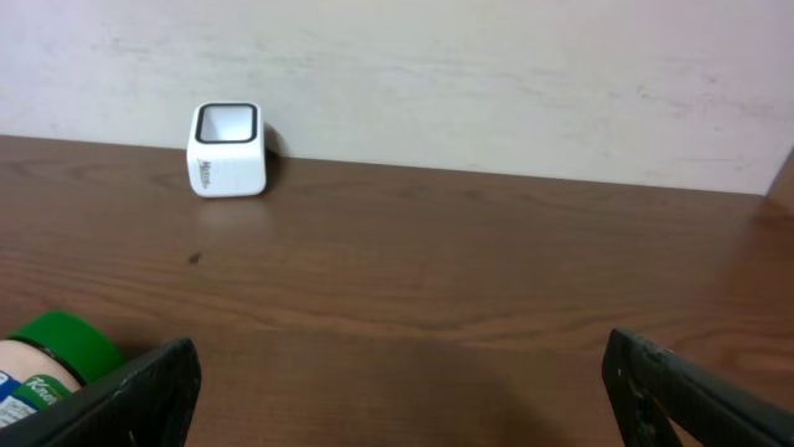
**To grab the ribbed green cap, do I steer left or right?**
left

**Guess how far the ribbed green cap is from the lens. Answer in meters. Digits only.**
0.222

